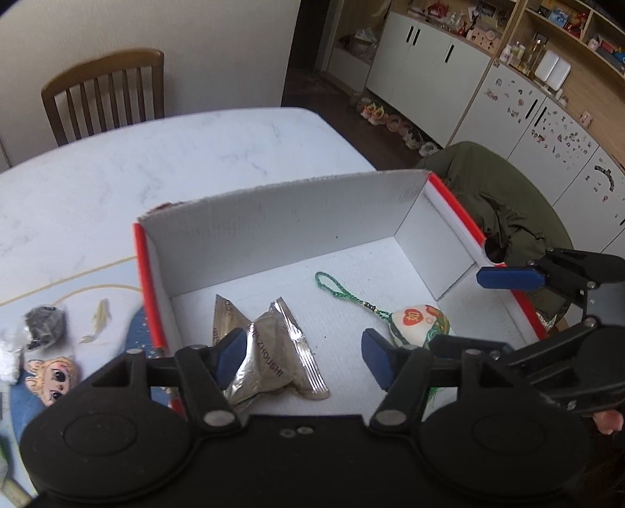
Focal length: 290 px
**Give the pixel coordinates of a white cardboard box.**
<273, 218>

**What's the z-distance of point <445, 165> from the camera, in centimetres? Roughly is fine.**
approximately 64 cm

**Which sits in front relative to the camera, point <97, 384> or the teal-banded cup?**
teal-banded cup not found

